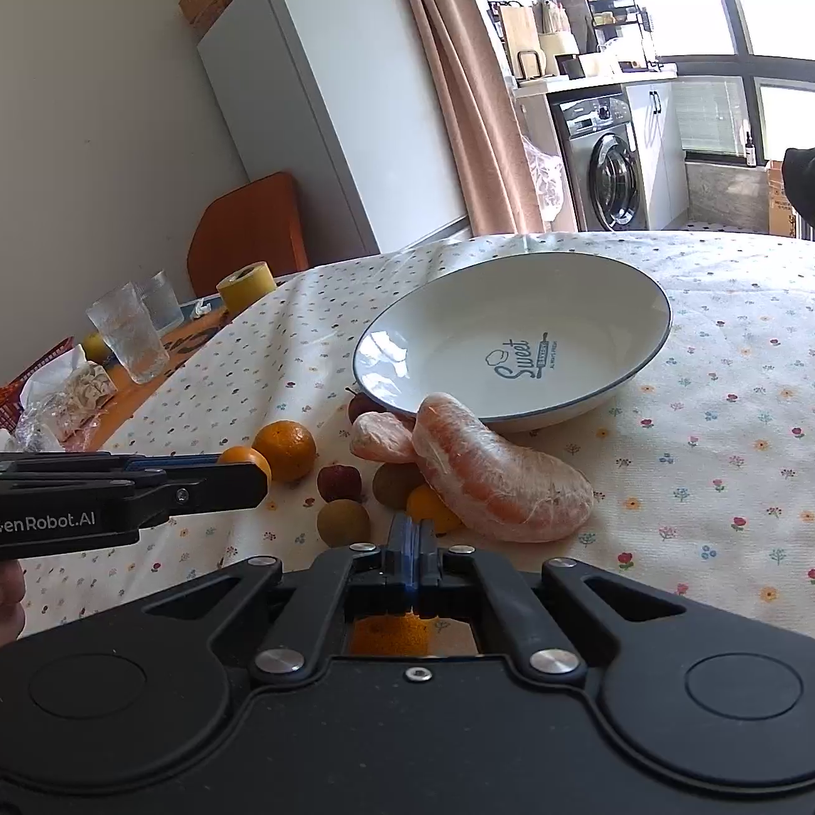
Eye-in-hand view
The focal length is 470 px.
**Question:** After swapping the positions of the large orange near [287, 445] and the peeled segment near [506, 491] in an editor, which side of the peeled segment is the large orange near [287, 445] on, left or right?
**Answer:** right

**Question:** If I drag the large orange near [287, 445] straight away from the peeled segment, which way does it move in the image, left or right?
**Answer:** left

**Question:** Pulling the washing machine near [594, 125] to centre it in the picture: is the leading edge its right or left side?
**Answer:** left

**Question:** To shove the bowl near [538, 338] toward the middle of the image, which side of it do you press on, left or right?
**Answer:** right

